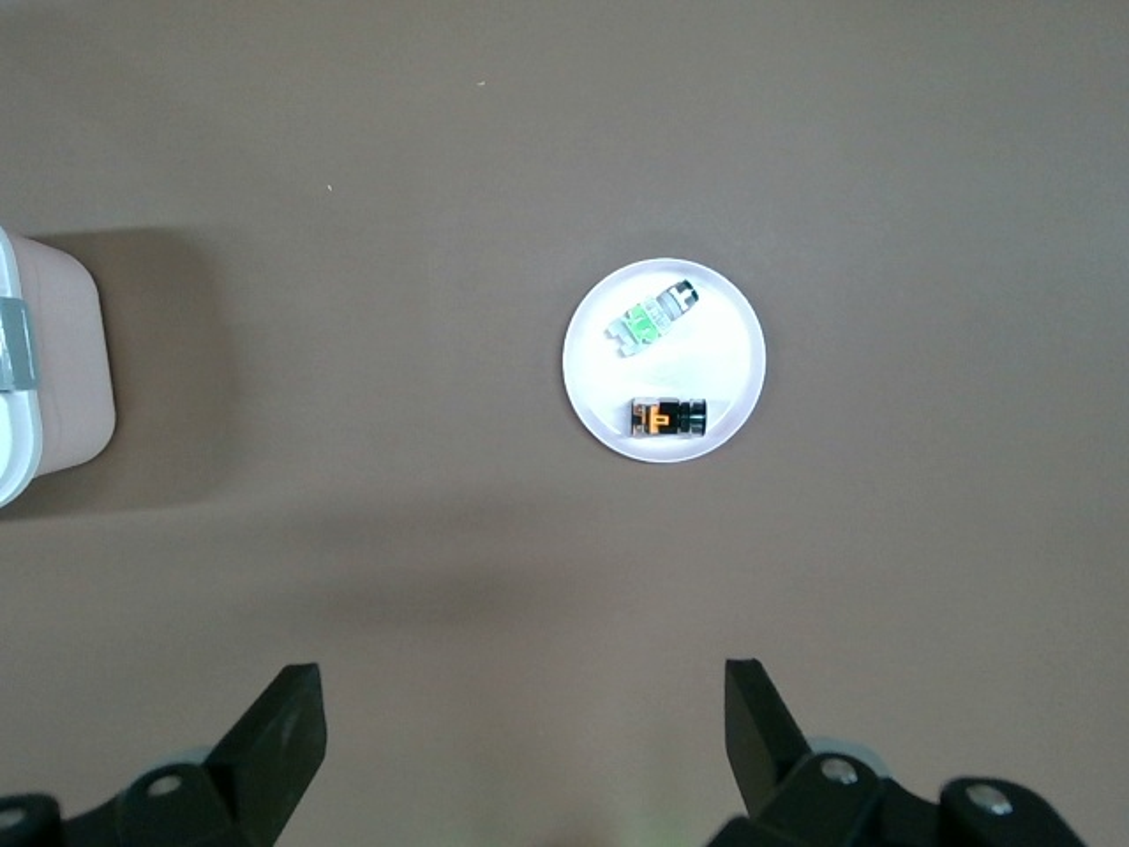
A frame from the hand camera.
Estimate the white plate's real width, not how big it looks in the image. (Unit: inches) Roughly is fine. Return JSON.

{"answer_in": 7}

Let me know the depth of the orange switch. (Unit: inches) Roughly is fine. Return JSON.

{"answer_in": 24}

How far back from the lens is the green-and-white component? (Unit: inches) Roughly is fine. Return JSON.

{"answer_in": 24}

